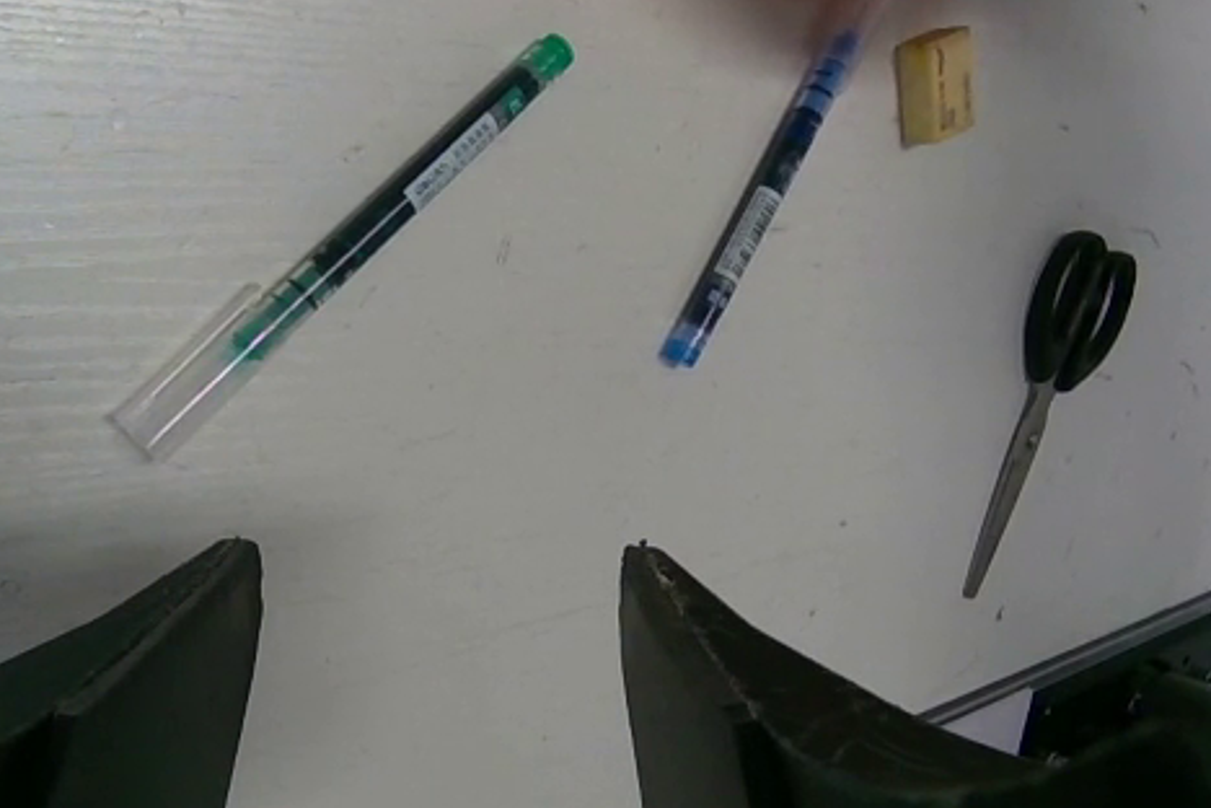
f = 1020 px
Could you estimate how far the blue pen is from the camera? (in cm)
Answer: about 31.1 cm
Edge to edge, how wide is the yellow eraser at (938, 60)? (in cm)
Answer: about 2.5 cm
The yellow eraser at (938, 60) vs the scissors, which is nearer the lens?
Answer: the yellow eraser
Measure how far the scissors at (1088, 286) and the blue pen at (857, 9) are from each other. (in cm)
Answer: about 17.5 cm
